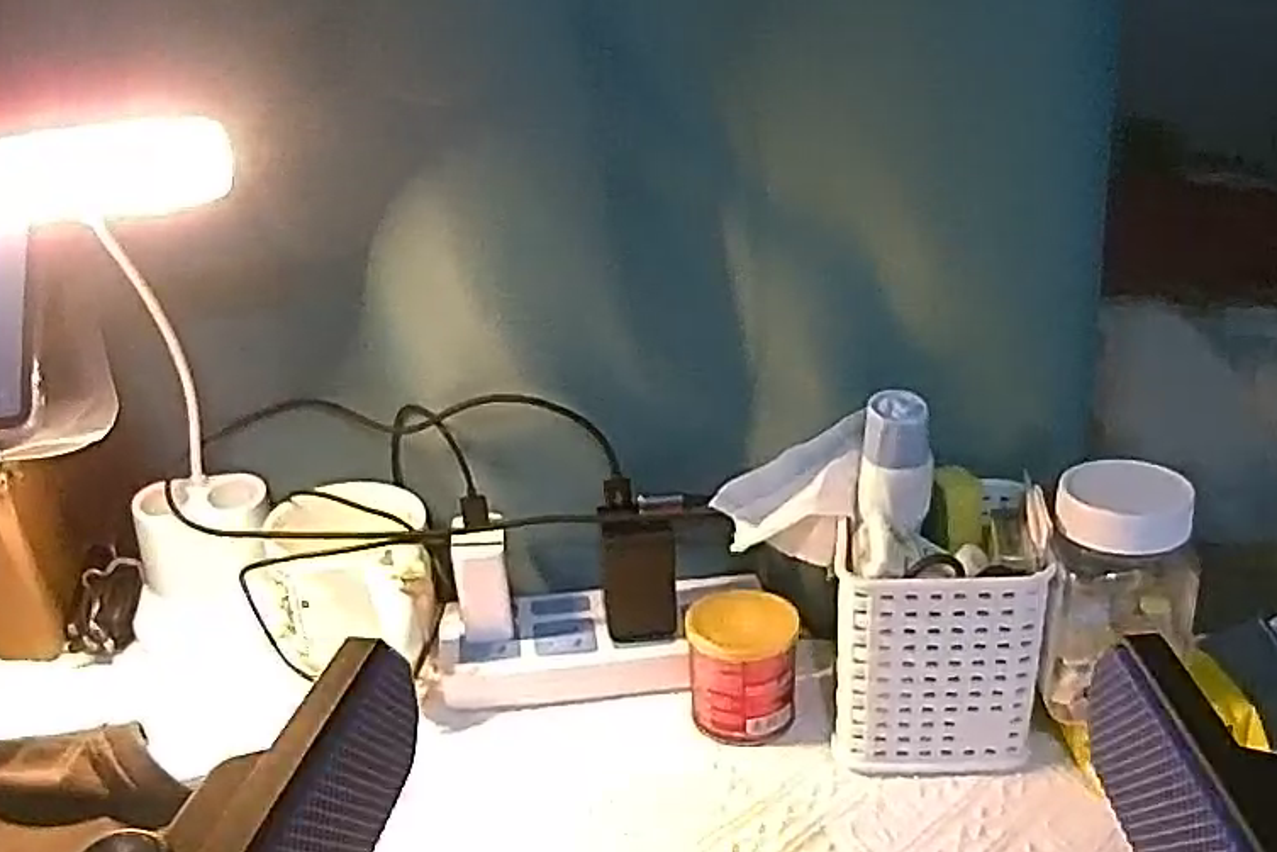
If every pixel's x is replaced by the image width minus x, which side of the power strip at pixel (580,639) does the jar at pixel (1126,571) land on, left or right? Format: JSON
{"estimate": "left"}

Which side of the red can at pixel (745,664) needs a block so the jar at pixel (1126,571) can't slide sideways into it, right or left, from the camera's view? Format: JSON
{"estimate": "right"}

